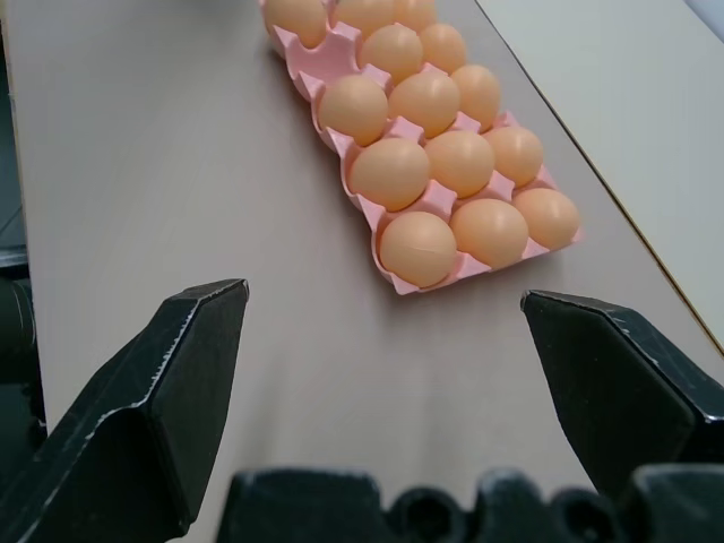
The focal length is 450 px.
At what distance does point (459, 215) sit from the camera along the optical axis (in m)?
0.24

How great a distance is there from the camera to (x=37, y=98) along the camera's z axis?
0.786 ft

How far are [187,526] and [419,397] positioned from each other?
0.513 feet

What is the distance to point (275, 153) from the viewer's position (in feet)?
0.88

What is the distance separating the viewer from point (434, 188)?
0.24 meters

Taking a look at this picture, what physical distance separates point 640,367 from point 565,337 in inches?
0.83

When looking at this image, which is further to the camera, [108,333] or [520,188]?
[520,188]

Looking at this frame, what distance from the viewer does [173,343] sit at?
0.07 meters

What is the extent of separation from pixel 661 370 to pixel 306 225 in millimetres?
202

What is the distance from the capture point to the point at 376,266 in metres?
0.25

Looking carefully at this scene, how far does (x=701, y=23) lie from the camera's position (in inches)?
22.06

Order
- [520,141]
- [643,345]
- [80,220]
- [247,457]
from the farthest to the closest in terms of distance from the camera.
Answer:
[520,141] > [80,220] > [247,457] > [643,345]

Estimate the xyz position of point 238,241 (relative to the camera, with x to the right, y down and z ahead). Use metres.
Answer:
(-0.062, -0.014, 0.230)

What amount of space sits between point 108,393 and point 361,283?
0.605ft

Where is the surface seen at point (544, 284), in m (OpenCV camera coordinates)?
(0.113, 0.009, 0.271)

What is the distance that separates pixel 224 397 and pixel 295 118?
9.34 inches

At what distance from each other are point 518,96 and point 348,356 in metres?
0.28

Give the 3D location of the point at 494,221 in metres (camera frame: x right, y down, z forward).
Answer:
(0.072, -0.025, 0.235)

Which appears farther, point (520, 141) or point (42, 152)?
point (520, 141)

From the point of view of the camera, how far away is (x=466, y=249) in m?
0.24

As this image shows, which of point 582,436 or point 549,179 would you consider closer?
point 582,436

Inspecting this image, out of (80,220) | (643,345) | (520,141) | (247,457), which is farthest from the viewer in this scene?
(520,141)

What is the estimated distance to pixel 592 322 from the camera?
7.7 centimetres
